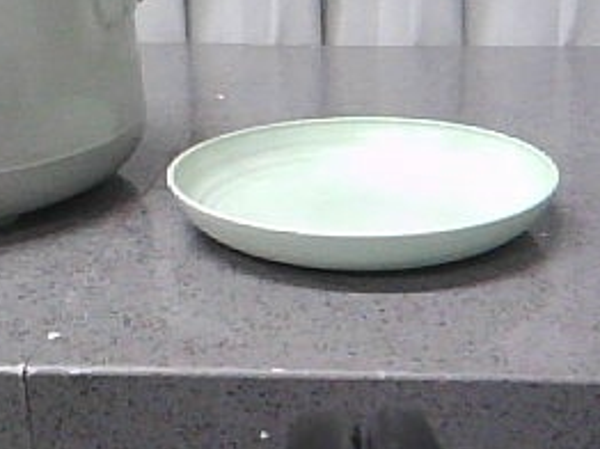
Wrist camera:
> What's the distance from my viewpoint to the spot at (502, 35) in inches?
Its depth is about 40.3 inches.
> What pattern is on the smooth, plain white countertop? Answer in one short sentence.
The countertop is not plain white; it is grey with small speckles.
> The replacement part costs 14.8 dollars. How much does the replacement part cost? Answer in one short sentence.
The replacement part costs 14.8 dollars.
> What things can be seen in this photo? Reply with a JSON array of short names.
["plate", "rounded container", "speckled countertop", "pale curtain-like backdrop", "dark gripper tips"]
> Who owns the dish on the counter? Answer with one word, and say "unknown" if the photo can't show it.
Unknown
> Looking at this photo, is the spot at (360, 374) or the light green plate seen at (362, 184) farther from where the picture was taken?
The light green plate seen at (362, 184) lies farther out.
